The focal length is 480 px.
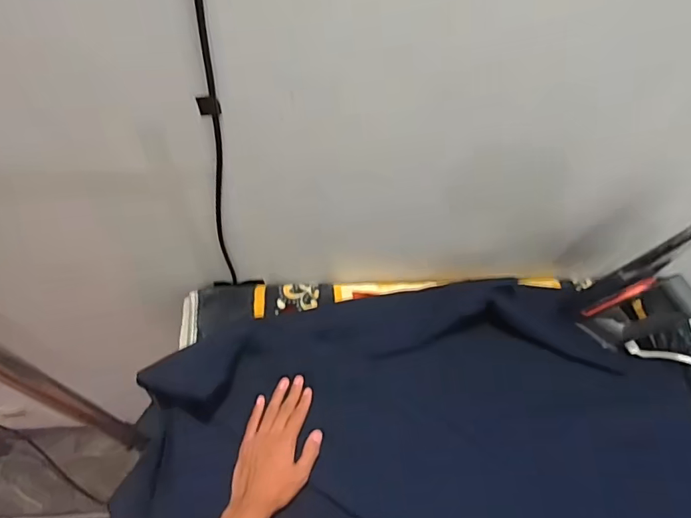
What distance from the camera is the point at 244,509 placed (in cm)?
52.9

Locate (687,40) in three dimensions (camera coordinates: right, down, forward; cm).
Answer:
(43.0, -27.0, 64.2)

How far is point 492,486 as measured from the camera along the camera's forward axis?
0.658 meters

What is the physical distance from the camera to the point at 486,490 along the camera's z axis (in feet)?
2.140

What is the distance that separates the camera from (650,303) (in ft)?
2.471

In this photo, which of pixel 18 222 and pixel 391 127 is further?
pixel 18 222

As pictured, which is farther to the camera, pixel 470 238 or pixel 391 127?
pixel 470 238

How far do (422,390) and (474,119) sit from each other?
37.8 cm

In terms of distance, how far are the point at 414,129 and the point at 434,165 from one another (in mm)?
48

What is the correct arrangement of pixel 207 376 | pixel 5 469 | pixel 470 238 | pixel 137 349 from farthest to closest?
pixel 5 469, pixel 137 349, pixel 470 238, pixel 207 376

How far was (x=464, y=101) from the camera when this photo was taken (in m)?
0.495

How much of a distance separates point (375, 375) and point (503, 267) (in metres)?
0.242

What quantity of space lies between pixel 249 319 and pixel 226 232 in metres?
0.138

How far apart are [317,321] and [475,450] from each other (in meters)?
0.299

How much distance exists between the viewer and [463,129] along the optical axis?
50.7 centimetres

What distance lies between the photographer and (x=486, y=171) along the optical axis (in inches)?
21.14

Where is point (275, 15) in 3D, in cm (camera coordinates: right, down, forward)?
(-5.8, -20.0, 43.1)

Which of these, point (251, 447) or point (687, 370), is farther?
point (687, 370)

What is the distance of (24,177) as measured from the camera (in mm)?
707

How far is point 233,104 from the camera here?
0.490 metres

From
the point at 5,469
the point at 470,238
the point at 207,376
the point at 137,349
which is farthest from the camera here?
the point at 5,469

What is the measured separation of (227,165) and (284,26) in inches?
6.71

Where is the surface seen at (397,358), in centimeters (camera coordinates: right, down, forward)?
(7.7, 14.8, 69.5)
